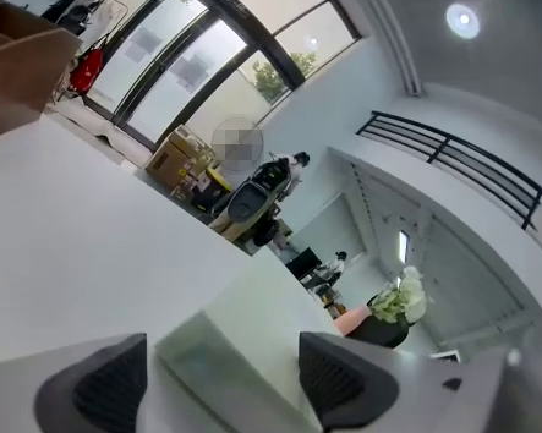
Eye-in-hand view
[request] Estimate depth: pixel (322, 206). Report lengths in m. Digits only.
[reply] 4.30
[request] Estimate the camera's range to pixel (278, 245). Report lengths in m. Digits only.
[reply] 3.43
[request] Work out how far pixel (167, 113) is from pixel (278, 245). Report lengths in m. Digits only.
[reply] 2.92
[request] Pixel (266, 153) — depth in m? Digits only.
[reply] 3.16
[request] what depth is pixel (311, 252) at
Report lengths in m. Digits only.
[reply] 4.56
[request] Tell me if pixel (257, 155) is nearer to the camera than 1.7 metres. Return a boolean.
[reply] false
